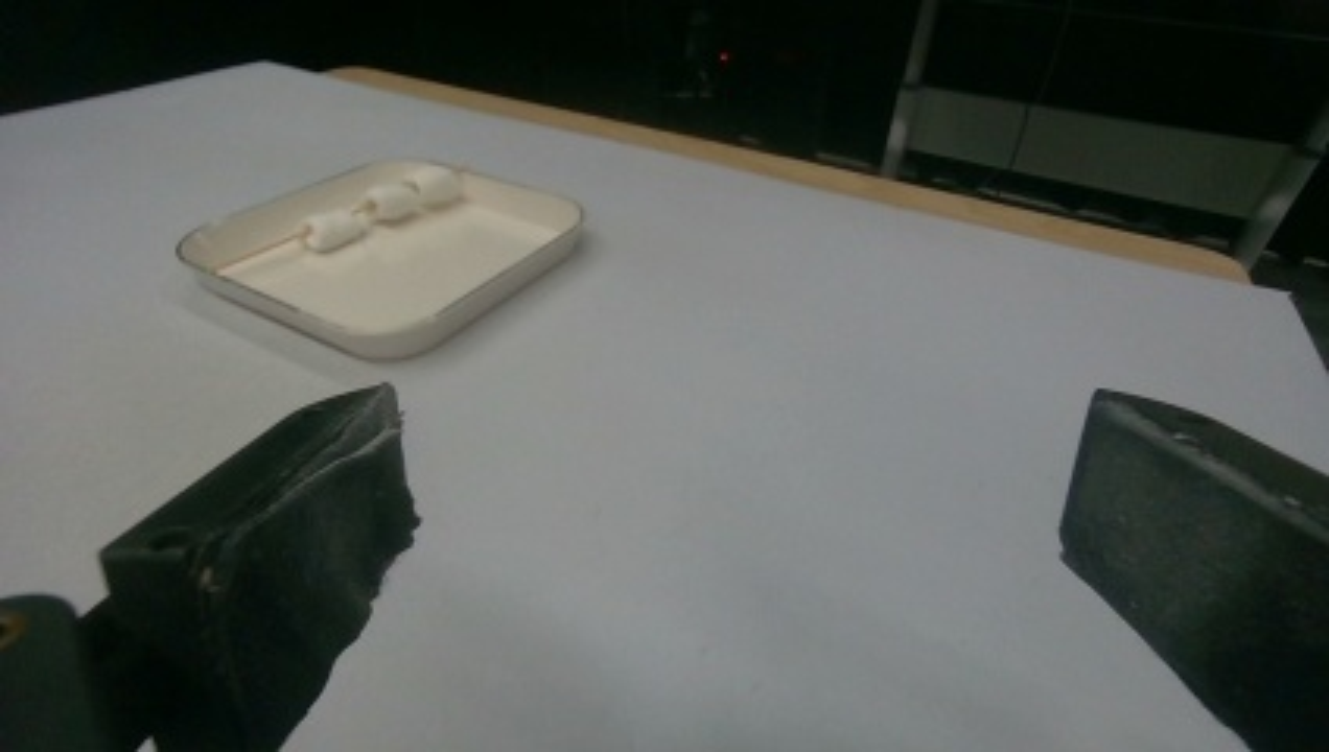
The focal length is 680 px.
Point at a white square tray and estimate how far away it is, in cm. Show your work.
Pixel: (383, 292)
Edge pixels: (255, 310), (555, 197)
Apparent size = √((555 - 255)² + (310 - 197)²) = 321 px
True size ≈ 15.7 cm
Distance = focal length · true size / apparent size = 680 · 15.7 / 321 = 33.3 cm
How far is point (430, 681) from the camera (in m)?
0.171
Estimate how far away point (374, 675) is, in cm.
17.2
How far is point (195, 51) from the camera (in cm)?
90.4
